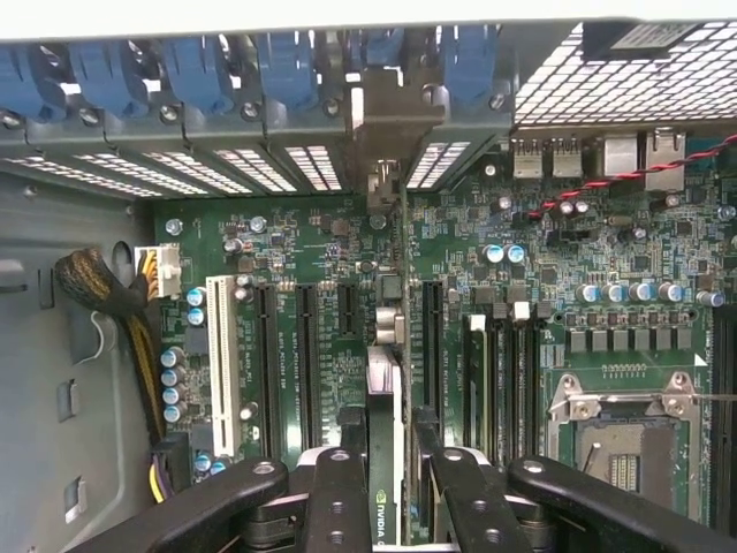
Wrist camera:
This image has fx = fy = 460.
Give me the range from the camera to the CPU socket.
~0.223 meters
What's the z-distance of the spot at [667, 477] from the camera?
~0.225 meters
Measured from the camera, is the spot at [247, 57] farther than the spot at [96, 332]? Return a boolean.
false
